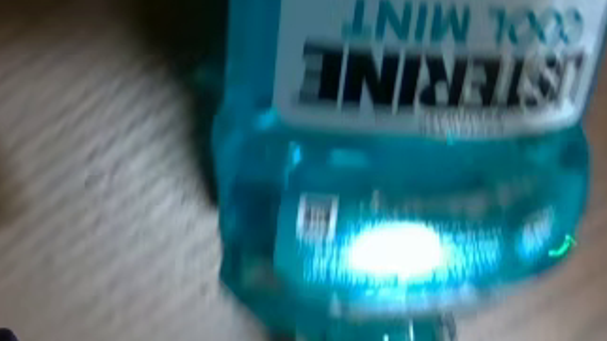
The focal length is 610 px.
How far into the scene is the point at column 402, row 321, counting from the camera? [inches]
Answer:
I'd estimate 4.5 inches.
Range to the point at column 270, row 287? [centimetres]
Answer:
Roughly 10.1 centimetres from the viewpoint.
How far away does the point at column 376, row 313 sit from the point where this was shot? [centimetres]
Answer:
I'd estimate 10.4 centimetres.
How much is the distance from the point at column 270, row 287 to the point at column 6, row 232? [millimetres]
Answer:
I get 57 millimetres.
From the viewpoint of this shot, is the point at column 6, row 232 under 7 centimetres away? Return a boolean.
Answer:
false
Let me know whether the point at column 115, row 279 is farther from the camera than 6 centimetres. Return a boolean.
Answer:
true
